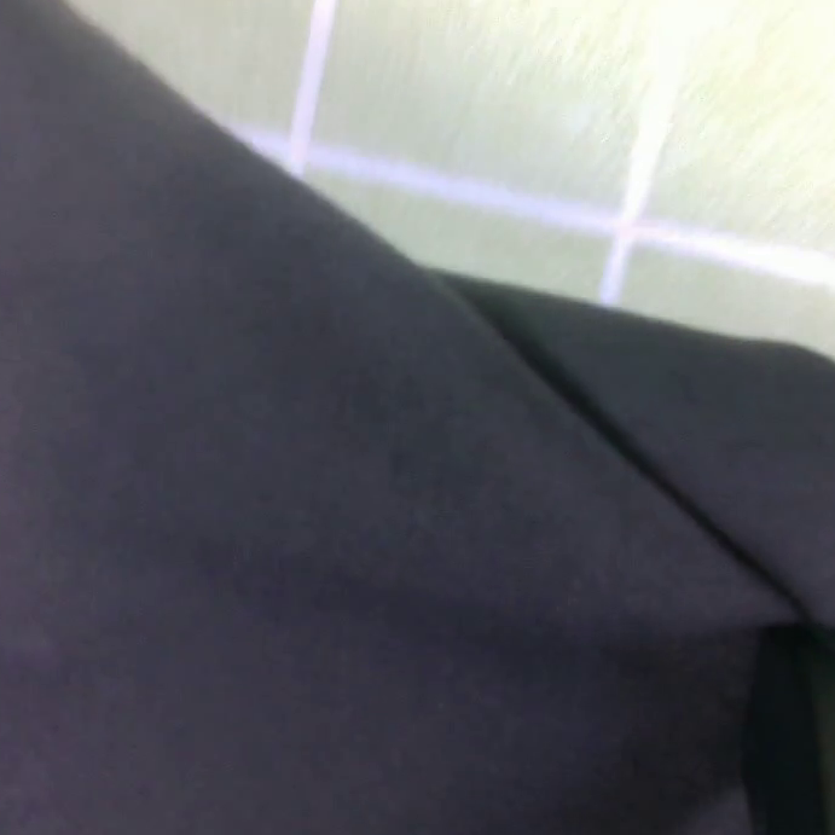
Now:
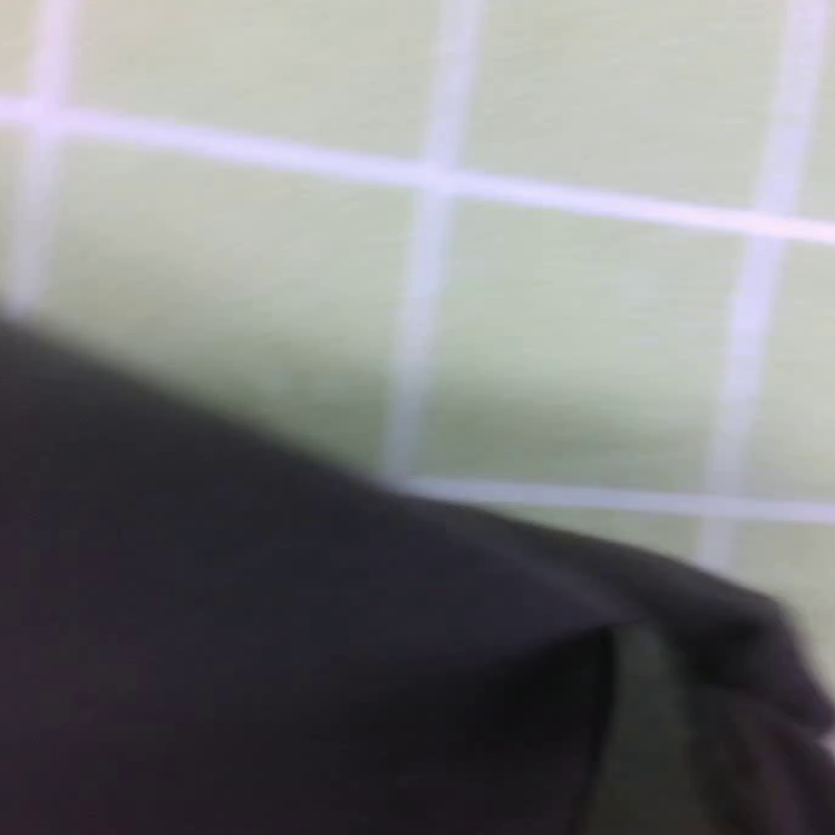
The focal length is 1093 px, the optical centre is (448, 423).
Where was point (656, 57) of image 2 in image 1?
out of view
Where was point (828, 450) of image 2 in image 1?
out of view
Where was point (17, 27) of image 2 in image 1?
out of view
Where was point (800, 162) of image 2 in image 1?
out of view
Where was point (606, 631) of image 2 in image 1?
on the gripper
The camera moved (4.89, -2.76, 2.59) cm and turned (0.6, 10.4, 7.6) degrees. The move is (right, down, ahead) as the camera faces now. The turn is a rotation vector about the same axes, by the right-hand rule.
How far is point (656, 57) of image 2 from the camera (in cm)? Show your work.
In image 1: out of view, so can't triangulate
Depth by eye ≈ 14.7 cm
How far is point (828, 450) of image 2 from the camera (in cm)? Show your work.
In image 1: out of view, so can't triangulate
Depth by eye ≈ 16.2 cm
